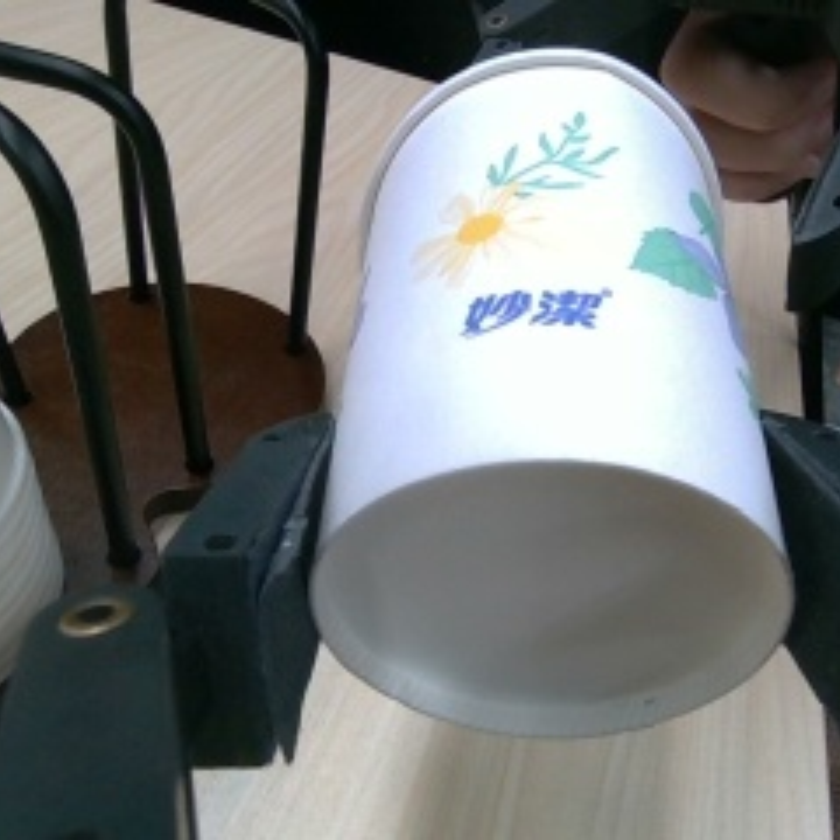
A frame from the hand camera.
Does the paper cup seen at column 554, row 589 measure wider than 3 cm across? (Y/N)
Y

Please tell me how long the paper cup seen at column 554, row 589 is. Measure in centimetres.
approximately 9.0 cm

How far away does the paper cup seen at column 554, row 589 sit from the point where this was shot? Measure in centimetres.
approximately 7.4 cm

